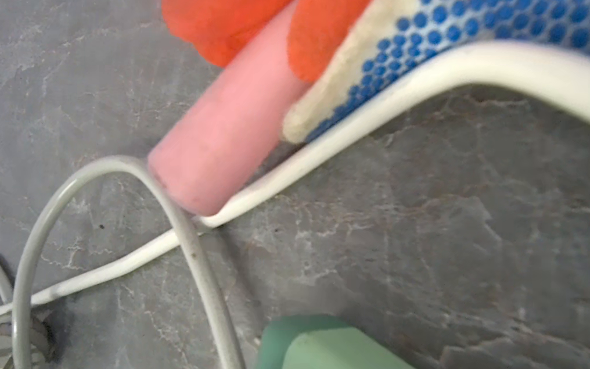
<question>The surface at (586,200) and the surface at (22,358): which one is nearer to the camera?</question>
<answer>the surface at (586,200)</answer>
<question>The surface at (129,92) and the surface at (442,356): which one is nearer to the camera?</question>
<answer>the surface at (442,356)</answer>
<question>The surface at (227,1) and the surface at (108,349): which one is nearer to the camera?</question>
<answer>the surface at (227,1)</answer>
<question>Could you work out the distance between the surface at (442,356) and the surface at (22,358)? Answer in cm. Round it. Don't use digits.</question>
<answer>twenty-one centimetres</answer>
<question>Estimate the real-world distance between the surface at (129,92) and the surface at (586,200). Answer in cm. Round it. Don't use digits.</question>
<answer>twenty centimetres</answer>
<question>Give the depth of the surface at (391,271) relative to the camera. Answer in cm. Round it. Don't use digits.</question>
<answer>eleven centimetres</answer>
